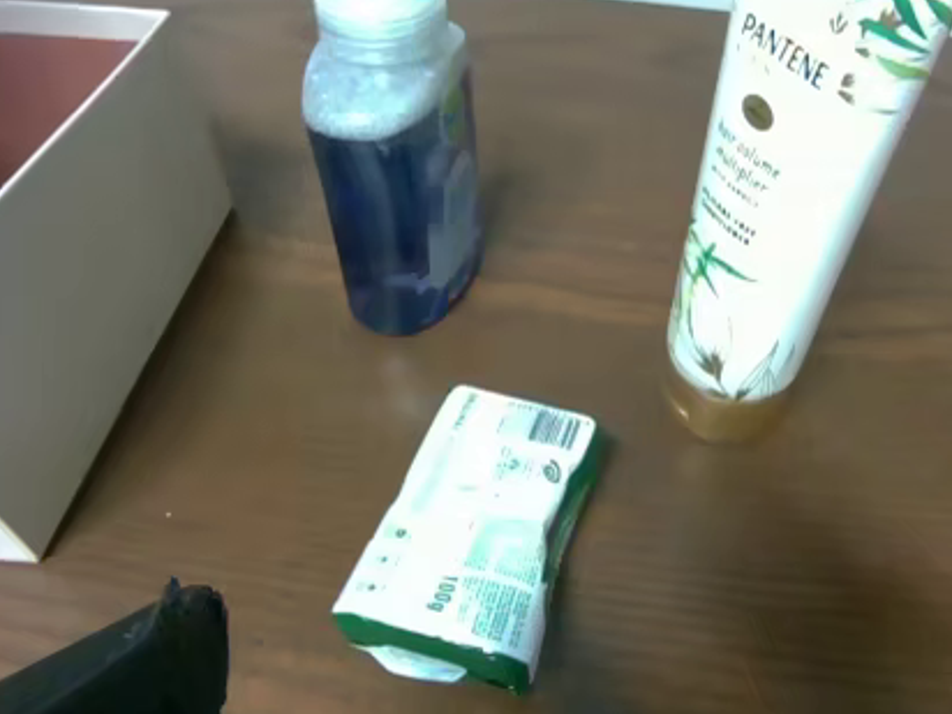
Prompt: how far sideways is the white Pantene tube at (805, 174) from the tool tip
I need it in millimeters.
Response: Right by 54mm

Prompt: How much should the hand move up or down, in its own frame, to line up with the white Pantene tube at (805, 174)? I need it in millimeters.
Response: Up by 39mm

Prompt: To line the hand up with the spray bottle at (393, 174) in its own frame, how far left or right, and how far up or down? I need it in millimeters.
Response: Left by 66mm; up by 29mm

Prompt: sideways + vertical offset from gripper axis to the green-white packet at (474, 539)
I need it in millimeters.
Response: Left by 33mm; down by 57mm

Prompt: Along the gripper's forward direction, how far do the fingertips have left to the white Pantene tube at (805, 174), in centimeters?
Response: 12.3cm

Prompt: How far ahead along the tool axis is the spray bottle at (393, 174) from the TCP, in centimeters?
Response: 18.2cm

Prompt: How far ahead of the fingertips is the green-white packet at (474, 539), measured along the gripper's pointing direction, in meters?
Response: 0.100m

